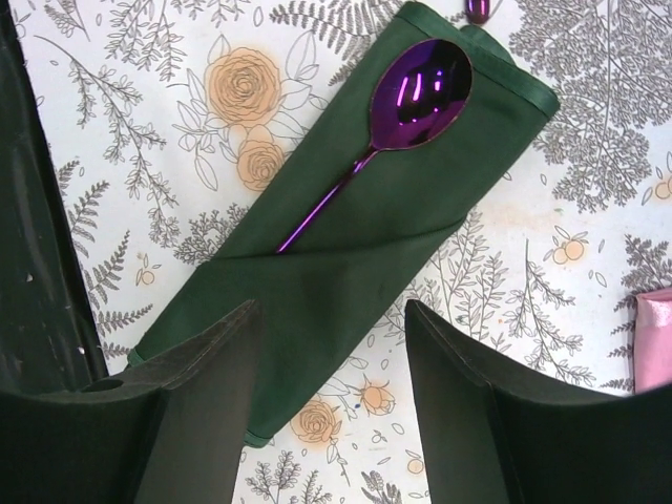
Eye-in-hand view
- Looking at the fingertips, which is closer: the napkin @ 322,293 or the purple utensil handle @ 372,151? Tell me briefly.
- closer: the napkin
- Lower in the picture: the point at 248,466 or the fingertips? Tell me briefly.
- The point at 248,466 is lower in the picture.
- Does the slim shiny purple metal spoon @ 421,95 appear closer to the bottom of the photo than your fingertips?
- No.
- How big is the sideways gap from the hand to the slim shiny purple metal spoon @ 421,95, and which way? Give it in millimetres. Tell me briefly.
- Close to 39 mm to the right.
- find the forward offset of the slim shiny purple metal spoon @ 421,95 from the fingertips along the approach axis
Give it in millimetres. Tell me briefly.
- 93 mm forward.
